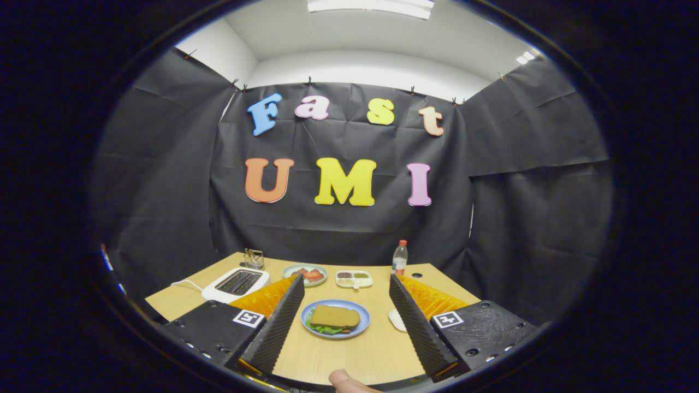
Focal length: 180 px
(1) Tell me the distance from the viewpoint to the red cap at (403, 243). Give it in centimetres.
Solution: 69.0 cm
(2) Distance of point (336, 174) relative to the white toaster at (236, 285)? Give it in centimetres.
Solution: 85.6 cm
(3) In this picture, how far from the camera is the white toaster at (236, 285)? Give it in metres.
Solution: 0.301 m
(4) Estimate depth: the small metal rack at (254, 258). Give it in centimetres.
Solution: 63.1 cm
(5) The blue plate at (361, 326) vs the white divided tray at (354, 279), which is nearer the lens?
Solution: The blue plate
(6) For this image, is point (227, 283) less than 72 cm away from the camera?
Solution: Yes
